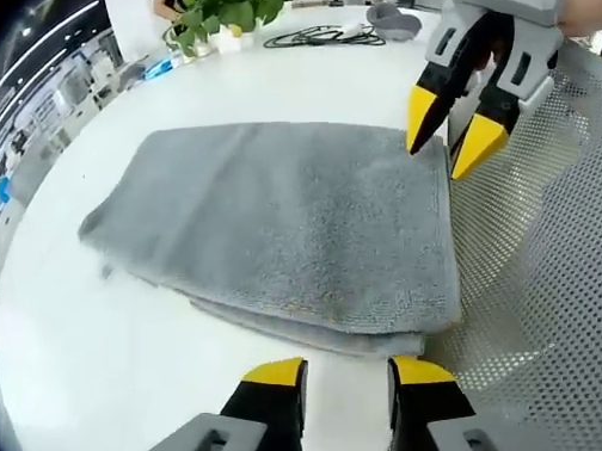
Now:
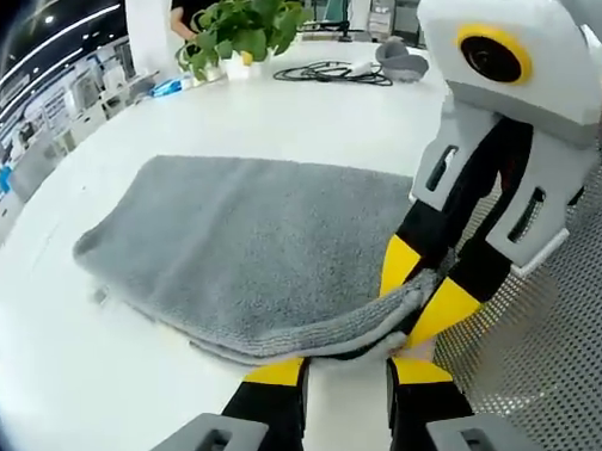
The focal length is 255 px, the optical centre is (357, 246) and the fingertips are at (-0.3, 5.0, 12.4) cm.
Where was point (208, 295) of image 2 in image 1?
[206, 256]
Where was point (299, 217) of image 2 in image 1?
[292, 174]
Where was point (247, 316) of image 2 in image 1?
[244, 271]
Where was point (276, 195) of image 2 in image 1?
[270, 155]
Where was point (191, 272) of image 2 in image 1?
[191, 236]
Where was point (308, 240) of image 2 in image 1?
[300, 194]
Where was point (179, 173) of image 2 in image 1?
[177, 145]
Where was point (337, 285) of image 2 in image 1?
[327, 234]
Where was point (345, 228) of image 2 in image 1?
[336, 181]
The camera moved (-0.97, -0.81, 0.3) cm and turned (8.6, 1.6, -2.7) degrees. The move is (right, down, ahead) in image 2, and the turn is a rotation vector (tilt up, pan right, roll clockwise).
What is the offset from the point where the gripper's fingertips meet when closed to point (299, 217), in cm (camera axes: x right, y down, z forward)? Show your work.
Match in image 1: (292, 174)
Lens distortion: too large to triangulate
Depth by eye ≈ 18.9 cm
Right of the camera = (x - centre x) · depth / focal length = (299 - 357) · 18.9 / 255 = -4.3 cm
Down from the camera = (y - centre y) · depth / focal length = (217 - 246) · 18.9 / 255 = -2.1 cm
From the fingertips = (right, down, depth) - fingertips = (-4.3, -2.1, 18.9) - (-0.3, 5.0, 12.4) = (-4.0, -7.1, 6.5) cm
Between the fingers? no
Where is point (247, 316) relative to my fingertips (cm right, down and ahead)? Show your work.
Match in image 1: (244, 271)
Lens distortion: too large to triangulate
Depth by eye ≈ 13.8 cm
Right of the camera ≈ -6.6 cm
Down from the camera ≈ 4.2 cm
From the fingertips = (right, down, depth) - fingertips = (-6.6, 4.2, 13.8) - (-0.3, 5.0, 12.4) = (-6.3, -0.8, 1.4) cm
Between the fingers? no
